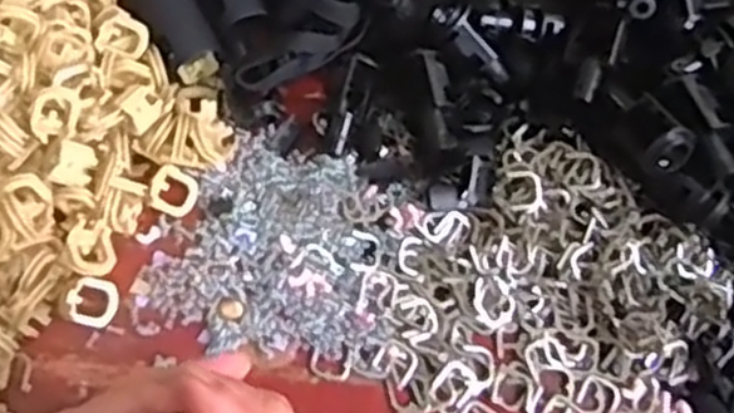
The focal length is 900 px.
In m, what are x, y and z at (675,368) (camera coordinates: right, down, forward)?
(0.147, 0.075, 0.453)

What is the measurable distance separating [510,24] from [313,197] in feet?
0.445

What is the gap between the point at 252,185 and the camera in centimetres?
45.9

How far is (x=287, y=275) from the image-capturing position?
445 millimetres

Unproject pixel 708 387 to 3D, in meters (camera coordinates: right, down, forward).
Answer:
(0.161, 0.083, 0.452)

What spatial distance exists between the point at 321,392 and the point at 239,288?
63 millimetres

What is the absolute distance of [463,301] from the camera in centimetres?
45.3

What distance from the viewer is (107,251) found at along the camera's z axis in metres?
0.434

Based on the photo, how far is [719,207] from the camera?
1.395ft

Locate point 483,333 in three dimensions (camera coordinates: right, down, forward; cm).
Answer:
(5.6, 5.9, 45.2)

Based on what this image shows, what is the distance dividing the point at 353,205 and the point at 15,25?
19.1 cm

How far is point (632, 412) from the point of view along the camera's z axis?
450 mm

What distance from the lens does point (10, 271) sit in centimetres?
43.5

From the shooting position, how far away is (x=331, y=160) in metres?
0.462

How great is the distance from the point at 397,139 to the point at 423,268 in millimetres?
68

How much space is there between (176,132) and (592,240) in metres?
0.212

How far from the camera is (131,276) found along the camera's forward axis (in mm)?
442

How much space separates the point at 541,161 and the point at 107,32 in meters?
0.231
